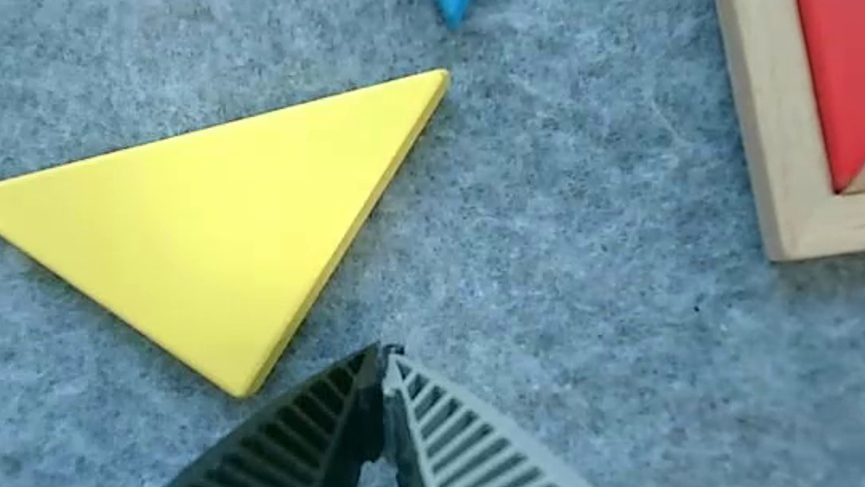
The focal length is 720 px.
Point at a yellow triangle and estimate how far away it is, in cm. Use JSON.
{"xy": [207, 234], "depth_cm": 12.4}
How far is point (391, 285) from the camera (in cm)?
12.9
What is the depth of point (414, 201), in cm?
13.0
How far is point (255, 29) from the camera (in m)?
0.135
